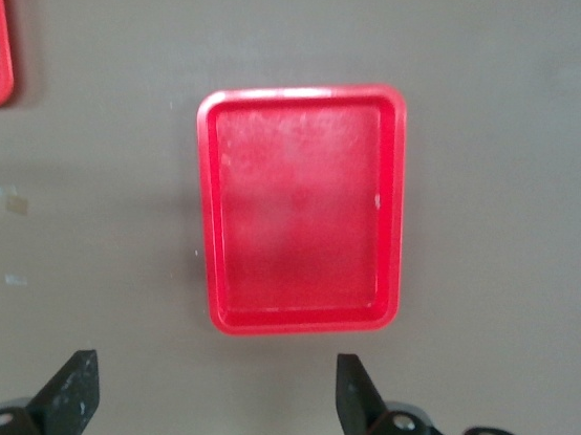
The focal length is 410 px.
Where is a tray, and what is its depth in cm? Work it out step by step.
Location: (300, 208)
Endpoints: (300, 87), (309, 332)
Size in pixels = √((309 - 300)² + (332 - 87)²) = 245 px
Real size ≈ 33.0 cm
Depth = focal length × real size / size in pixels = 410 × 33.0 / 245 = 55.2 cm
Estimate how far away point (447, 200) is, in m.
0.56
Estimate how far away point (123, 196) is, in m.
0.56
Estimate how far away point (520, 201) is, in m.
0.56
